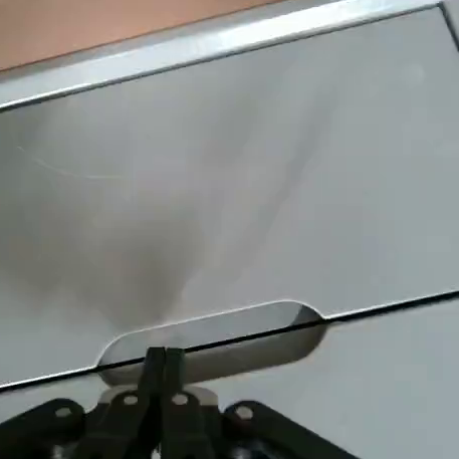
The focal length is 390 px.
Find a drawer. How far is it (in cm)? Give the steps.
Position in the image: (322, 171)
Edges: (154, 74), (207, 314)
Apparent size = √((207 - 154)² + (314 - 74)²) = 246 px
Actual size ≈ 13.2 cm
Depth = focal length × actual size / apparent size = 390 × 13.2 / 246 = 20.9 cm
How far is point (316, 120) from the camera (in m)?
0.198
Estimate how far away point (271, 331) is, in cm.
18.8
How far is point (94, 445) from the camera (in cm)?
8.1
